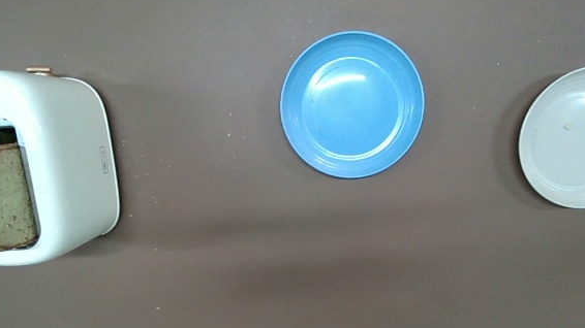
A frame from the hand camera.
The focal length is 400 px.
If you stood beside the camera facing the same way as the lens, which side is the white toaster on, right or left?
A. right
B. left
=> B. left
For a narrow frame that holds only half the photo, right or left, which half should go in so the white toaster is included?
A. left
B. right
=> A. left
